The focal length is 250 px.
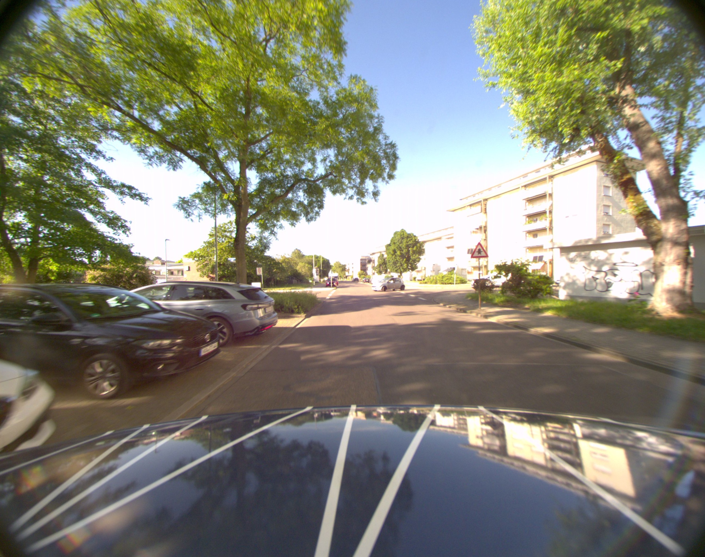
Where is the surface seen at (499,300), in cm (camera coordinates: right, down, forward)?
(754, 100, 1282)

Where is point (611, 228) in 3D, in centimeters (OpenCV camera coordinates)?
(3789, -776, 3637)

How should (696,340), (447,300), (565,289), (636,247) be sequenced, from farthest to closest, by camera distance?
(447,300), (565,289), (636,247), (696,340)

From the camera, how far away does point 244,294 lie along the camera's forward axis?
6121mm

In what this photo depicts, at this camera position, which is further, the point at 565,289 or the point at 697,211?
the point at 565,289

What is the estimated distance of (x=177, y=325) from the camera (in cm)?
435

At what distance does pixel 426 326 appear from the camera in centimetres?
819

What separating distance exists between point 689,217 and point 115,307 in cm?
1310

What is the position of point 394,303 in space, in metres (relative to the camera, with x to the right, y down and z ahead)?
(2.49, 1.38, 15.05)

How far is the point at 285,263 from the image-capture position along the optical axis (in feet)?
144

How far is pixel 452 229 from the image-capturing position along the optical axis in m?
65.3

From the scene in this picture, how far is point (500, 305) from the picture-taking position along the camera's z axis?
12.3m

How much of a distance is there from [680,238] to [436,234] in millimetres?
67385

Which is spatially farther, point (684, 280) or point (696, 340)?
point (684, 280)

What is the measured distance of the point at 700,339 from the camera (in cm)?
508

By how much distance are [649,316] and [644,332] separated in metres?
2.00

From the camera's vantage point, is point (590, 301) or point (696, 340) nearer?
point (696, 340)

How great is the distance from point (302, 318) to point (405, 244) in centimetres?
4340

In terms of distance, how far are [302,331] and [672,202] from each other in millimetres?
11018

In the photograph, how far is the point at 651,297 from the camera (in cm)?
871

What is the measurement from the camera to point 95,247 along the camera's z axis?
11.9 metres

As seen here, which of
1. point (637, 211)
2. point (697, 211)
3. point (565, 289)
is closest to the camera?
point (697, 211)

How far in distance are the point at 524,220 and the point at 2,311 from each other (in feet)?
182
